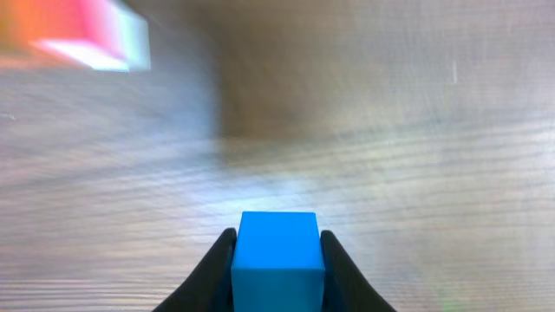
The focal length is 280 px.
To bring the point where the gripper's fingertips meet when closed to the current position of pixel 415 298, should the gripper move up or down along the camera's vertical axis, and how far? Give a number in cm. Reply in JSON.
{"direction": "down", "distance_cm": 7.6}

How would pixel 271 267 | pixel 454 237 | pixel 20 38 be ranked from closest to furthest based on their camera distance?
pixel 271 267, pixel 20 38, pixel 454 237

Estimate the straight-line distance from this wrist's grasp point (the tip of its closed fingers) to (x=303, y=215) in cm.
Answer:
1.4

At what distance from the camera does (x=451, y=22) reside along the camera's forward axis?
149mm

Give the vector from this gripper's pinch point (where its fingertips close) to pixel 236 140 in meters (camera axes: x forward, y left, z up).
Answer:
(0.071, 0.024, 0.041)

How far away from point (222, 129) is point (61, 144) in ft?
0.325

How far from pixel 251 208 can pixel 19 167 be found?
147 millimetres

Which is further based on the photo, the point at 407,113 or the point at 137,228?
the point at 137,228

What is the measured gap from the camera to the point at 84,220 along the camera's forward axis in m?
0.189

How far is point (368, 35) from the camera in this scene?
151 millimetres

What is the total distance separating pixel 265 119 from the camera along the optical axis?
6.55 inches

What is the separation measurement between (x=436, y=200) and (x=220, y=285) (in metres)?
0.167

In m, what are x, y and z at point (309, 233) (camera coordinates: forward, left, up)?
(0.092, -0.011, -0.024)

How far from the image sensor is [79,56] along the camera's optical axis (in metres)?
0.154

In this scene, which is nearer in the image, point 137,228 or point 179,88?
point 179,88

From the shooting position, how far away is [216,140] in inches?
6.72

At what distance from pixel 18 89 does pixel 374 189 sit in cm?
21.8

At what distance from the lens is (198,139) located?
17.0 cm

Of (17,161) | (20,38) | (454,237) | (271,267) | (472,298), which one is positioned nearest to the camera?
(271,267)

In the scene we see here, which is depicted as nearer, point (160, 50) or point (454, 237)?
point (160, 50)

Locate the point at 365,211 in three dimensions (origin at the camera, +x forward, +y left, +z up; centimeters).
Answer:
(18.8, -5.9, -3.5)

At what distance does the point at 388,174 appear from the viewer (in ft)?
0.587

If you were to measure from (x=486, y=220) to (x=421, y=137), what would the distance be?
3.18 inches

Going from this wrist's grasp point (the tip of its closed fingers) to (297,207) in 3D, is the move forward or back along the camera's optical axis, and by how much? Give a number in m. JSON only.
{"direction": "forward", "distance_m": 0.087}

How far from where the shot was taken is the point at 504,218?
191 mm

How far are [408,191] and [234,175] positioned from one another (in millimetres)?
112

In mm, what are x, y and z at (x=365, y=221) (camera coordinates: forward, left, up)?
(191, -60, -42)
